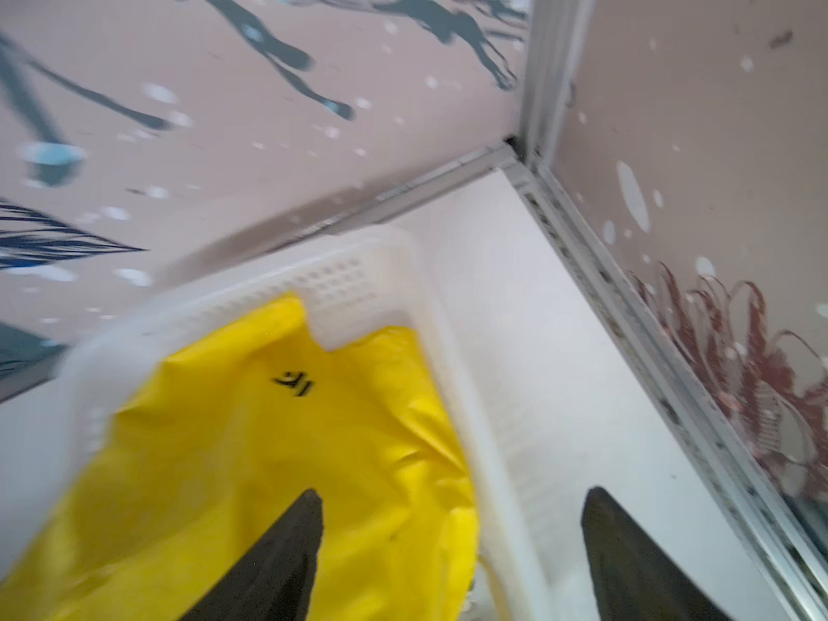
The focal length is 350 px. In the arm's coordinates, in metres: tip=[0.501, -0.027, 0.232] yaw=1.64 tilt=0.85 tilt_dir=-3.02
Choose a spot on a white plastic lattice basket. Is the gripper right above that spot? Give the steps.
White plastic lattice basket: at (358, 281)
Spot straight below the gripper: (463, 477)
Gap right in the image ≈ -0.084 m
Gap up in the image ≈ 0.136 m
Image right, in the arm's axes = (cos(yaw), sin(yaw)) = (cos(1.64), sin(1.64)) = (-0.069, 0.998)
Image up, in the arm's axes = (-sin(yaw), cos(yaw)) = (-0.998, -0.069)
Move = gap right × image right + gap up × image up = -0.084 × (-0.069, 0.998) + 0.136 × (-0.998, -0.069) = (-0.130, -0.093) m
Goal = tip + move = (0.501, -0.027) + (-0.130, -0.093) = (0.371, -0.120) m
Distance to move = √((-0.130)² + (-0.093)²) = 0.160 m
Lined up (within 0.02 m)? 0.160 ≥ 0.02, so no
